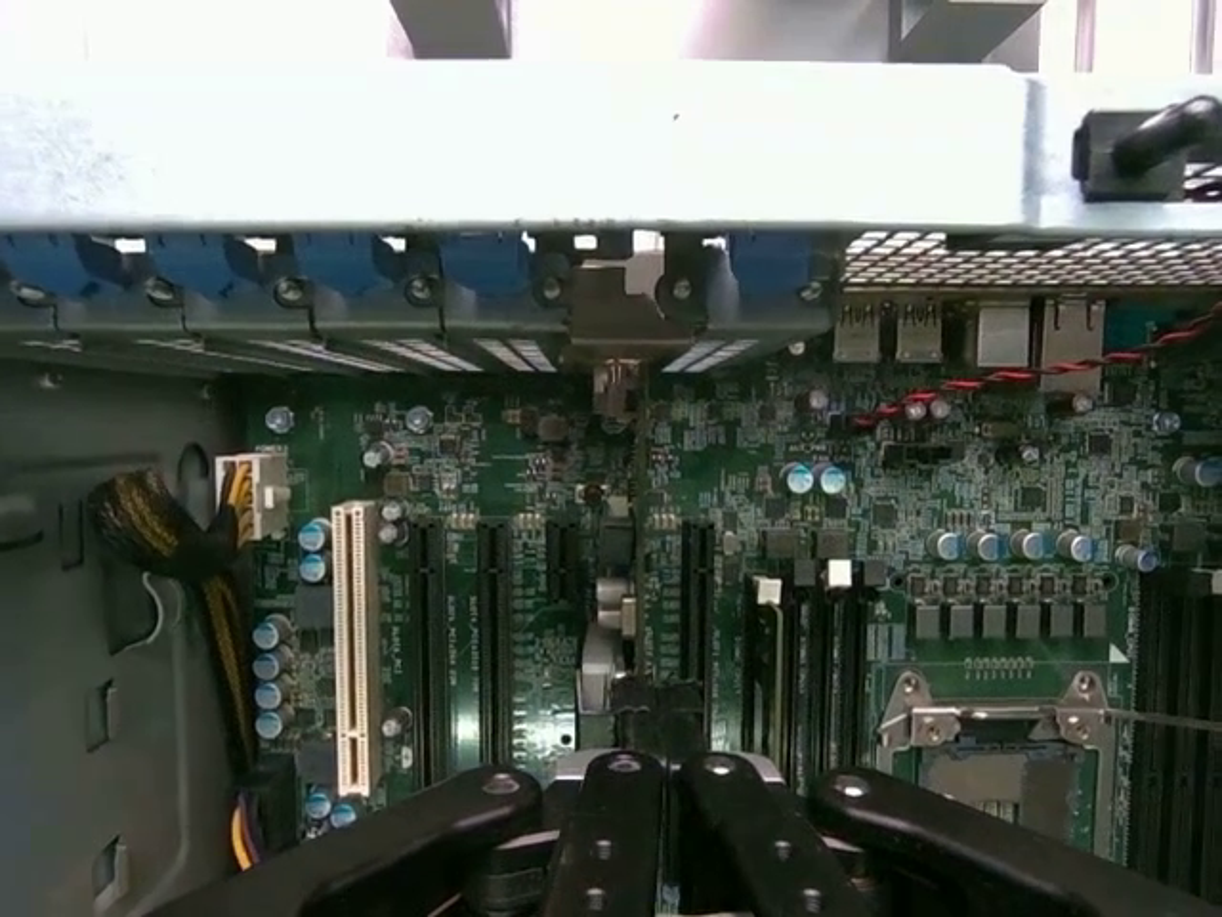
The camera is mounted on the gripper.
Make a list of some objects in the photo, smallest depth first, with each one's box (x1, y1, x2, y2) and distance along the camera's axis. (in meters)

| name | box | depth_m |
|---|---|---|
| blue plastic clip | [0, 235, 128, 298] | 0.105 |
| blue plastic clip | [292, 233, 405, 296] | 0.105 |
| blue plastic clip | [439, 233, 531, 298] | 0.106 |
| blue plastic clip | [147, 233, 262, 298] | 0.106 |
| blue plastic clip | [727, 231, 813, 298] | 0.108 |
| white expansion slot | [330, 501, 382, 797] | 0.218 |
| blue capacitor | [298, 518, 330, 554] | 0.221 |
| blue capacitor | [298, 554, 328, 585] | 0.221 |
| black memory slot | [680, 522, 716, 724] | 0.221 |
| blue capacitor | [811, 462, 848, 497] | 0.222 |
| blue capacitor | [252, 613, 292, 651] | 0.222 |
| black memory slot | [546, 520, 582, 609] | 0.223 |
| blue capacitor | [254, 680, 286, 711] | 0.223 |
| blue capacitor | [254, 707, 290, 741] | 0.223 |
| black memory slot | [407, 520, 451, 785] | 0.224 |
| blue capacitor | [304, 791, 332, 821] | 0.226 |
| black memory slot | [834, 590, 869, 766] | 0.227 |
| blue capacitor | [330, 800, 359, 829] | 0.227 |
| black memory slot | [475, 522, 514, 764] | 0.228 |
| green motherboard | [242, 353, 1222, 860] | 0.231 |

